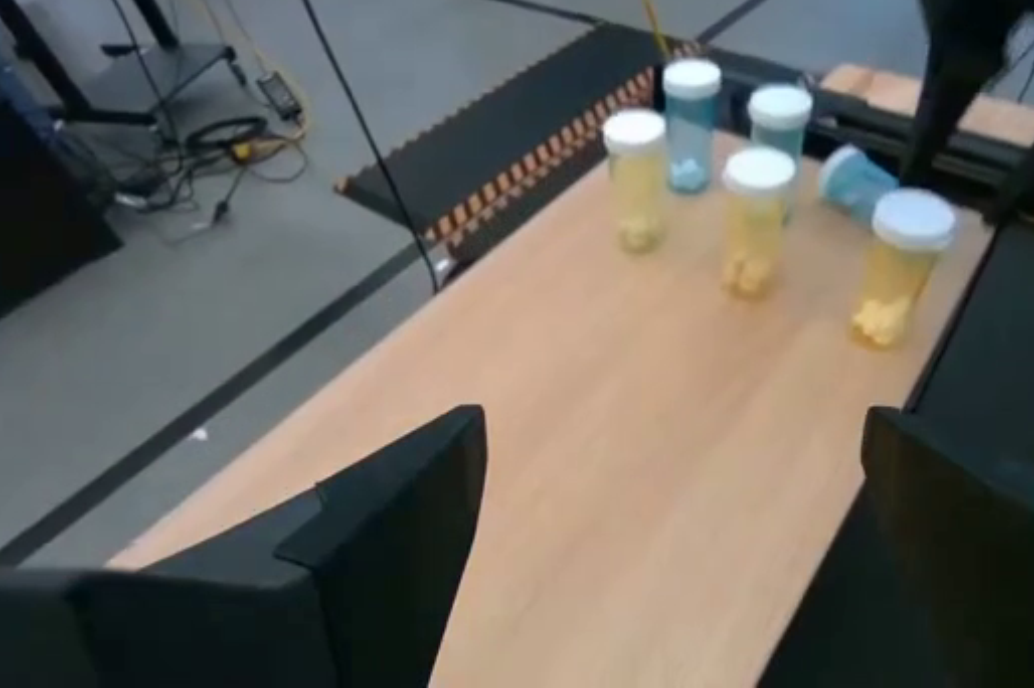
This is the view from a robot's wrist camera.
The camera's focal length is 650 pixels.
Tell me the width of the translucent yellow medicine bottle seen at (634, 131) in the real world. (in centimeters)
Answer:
2.3 centimeters
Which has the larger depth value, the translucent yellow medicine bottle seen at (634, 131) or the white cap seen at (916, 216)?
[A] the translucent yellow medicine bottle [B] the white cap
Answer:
[A] the translucent yellow medicine bottle
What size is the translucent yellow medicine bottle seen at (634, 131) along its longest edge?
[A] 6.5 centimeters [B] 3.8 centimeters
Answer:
[A] 6.5 centimeters
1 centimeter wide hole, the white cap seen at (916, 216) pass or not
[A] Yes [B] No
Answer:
[B] No
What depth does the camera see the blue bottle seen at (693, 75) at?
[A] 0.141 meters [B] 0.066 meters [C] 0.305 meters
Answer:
[C] 0.305 meters
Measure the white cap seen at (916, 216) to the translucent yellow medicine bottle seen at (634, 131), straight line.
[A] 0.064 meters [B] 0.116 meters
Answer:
[B] 0.116 meters
